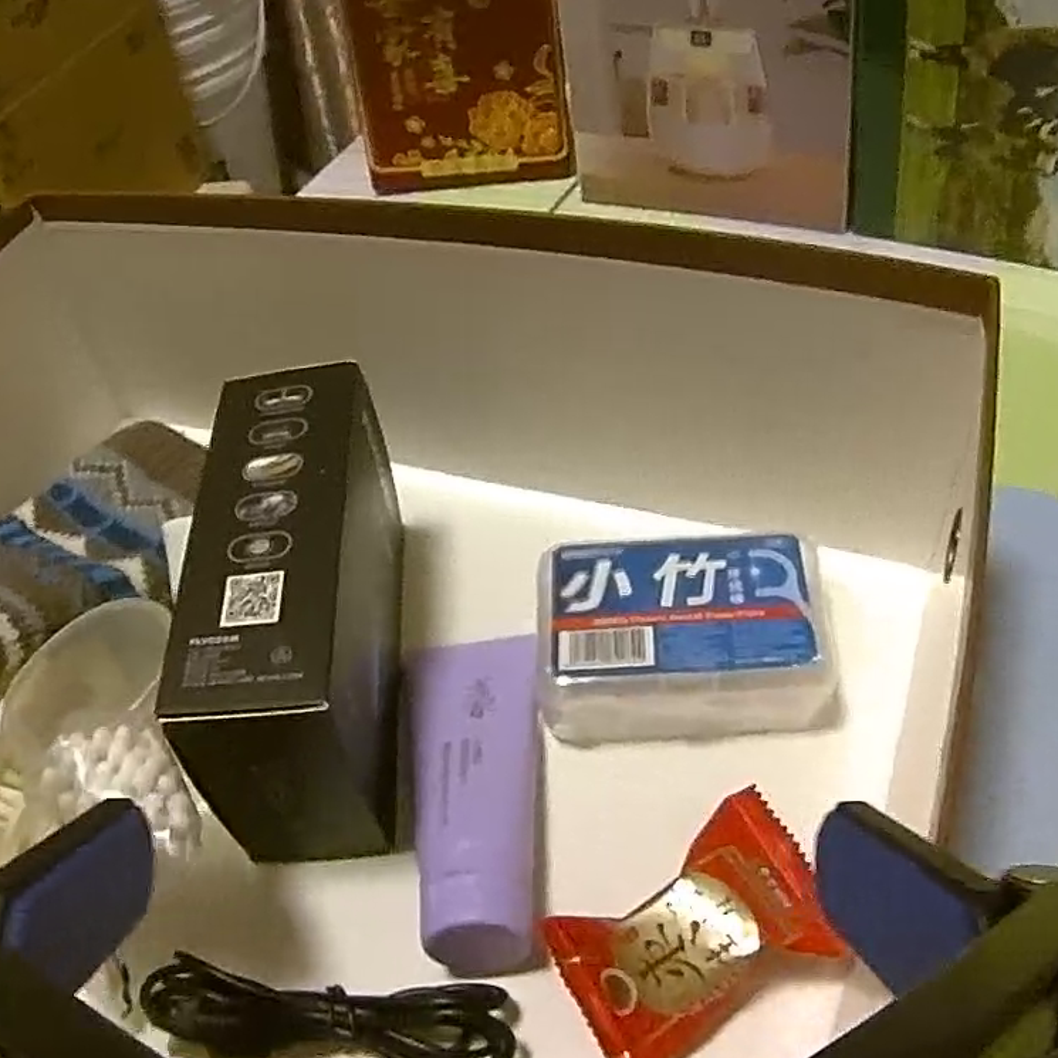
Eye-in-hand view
> Would it be a mistake to describe the red candy at <656, 974> as being to the right of the purple tube in this photo?
A. yes
B. no
B
> If you sort the red candy at <656, 974> and the purple tube by negative x ascending, which is at index 0, the red candy at <656, 974> or the purple tube?
A. the purple tube
B. the red candy
B
